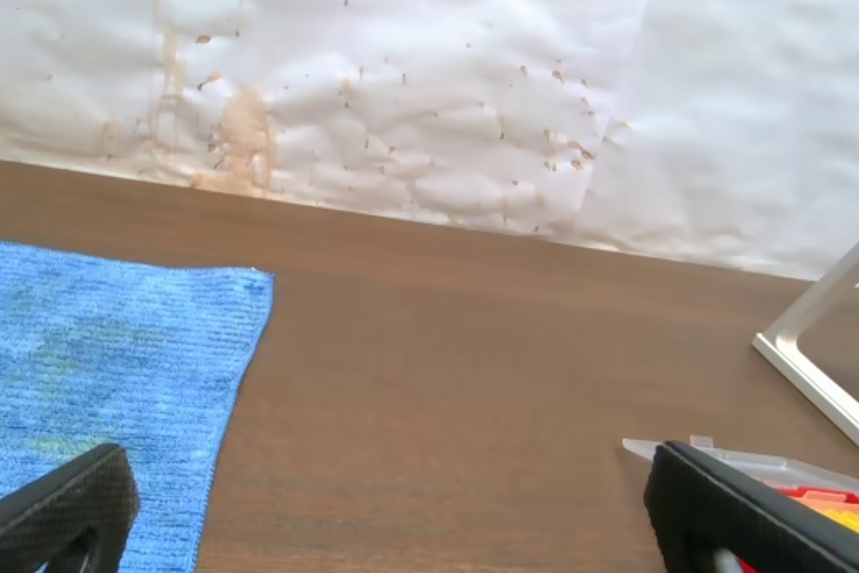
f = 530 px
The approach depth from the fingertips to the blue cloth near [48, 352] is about 198 millimeters.
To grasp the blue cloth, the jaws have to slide left.
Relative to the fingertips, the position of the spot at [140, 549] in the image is lower.
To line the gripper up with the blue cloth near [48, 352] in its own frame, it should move 225 millimeters left and 119 millimeters down.
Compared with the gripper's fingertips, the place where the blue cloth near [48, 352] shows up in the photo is higher.
